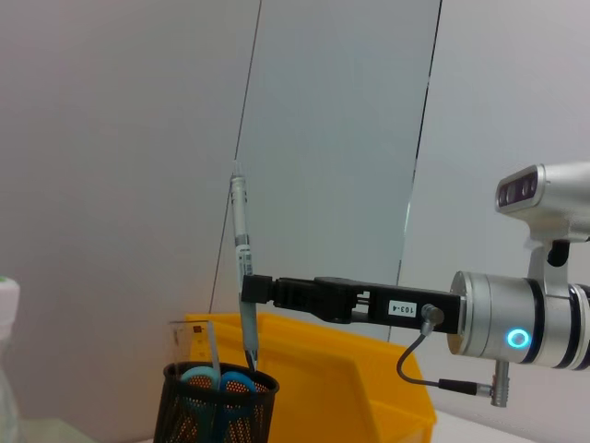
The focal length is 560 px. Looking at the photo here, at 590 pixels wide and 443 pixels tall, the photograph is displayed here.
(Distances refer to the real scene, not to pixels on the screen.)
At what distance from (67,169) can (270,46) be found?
0.905ft

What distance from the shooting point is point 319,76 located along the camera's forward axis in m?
0.70

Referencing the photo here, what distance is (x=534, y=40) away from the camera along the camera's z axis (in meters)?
0.84

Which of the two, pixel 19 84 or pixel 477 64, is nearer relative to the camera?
pixel 19 84

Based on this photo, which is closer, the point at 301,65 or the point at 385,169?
the point at 301,65

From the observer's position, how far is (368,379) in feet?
1.91

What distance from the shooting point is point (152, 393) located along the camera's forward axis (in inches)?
21.45

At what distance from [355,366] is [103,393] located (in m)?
0.23

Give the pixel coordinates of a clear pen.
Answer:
[241,242]

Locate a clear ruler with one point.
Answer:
[213,349]

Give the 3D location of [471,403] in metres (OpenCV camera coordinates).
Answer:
(0.266, 0.262, 0.826)

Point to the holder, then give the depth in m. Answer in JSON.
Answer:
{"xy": [217, 410], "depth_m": 0.362}

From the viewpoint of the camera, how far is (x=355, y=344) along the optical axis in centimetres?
59.1

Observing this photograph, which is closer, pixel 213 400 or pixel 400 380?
pixel 213 400

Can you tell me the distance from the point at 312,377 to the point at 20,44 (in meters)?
0.34

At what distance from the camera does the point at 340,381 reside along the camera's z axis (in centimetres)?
45.8

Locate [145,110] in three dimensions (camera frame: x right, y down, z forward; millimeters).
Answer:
(-128, -101, 504)

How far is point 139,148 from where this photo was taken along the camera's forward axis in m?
0.50

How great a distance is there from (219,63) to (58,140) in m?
0.19

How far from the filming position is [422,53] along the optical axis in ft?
2.97
